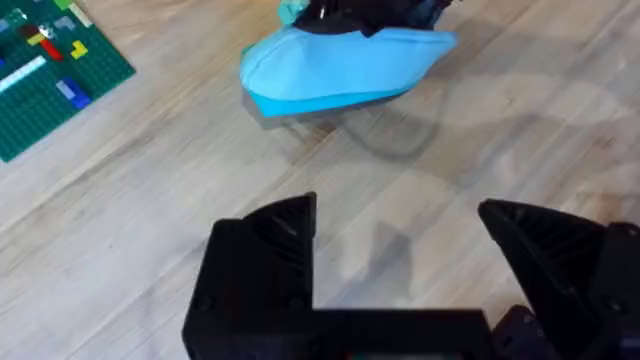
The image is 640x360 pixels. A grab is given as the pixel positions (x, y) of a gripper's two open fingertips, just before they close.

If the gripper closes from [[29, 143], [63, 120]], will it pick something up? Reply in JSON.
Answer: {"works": false, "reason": "misses"}

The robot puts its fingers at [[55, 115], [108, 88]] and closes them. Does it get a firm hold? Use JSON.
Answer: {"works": true}

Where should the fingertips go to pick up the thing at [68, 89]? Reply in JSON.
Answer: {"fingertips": [[60, 104], [93, 84]]}

